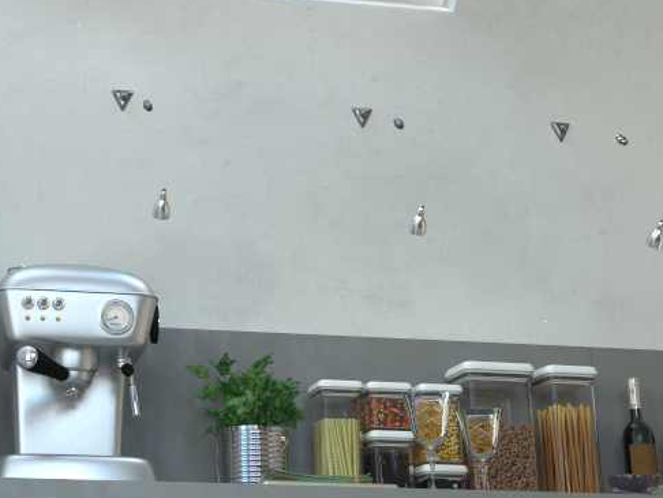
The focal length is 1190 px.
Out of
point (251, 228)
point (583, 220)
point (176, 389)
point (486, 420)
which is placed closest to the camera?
point (486, 420)

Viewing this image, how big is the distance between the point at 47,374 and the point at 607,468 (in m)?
1.44

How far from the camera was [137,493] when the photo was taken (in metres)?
2.06

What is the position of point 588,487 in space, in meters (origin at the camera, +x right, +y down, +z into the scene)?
(0.57, 0.55, 2.82)

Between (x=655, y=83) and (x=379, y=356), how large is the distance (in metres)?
1.11

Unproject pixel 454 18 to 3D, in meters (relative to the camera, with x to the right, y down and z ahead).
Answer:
(0.31, -0.59, 3.26)

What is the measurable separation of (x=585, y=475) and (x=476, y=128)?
914 mm

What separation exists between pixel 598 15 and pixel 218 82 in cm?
105

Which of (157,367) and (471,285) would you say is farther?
(471,285)

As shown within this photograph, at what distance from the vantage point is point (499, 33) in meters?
3.28

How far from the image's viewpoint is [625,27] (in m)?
3.40

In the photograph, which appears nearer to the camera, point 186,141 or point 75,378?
point 75,378

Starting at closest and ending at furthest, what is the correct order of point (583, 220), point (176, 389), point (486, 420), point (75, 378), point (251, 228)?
1. point (75, 378)
2. point (486, 420)
3. point (176, 389)
4. point (251, 228)
5. point (583, 220)

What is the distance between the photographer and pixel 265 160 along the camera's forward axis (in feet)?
9.74

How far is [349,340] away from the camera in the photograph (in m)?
2.88

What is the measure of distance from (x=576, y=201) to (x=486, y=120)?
1.00 ft

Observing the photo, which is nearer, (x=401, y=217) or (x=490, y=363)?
(x=490, y=363)

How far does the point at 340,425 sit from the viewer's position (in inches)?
105

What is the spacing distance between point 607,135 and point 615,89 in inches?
5.4

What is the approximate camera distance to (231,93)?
9.83 feet

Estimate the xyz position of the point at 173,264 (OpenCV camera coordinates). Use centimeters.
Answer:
(-37, 3, 281)

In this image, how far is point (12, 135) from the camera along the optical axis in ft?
9.14

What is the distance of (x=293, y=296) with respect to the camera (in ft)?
9.45
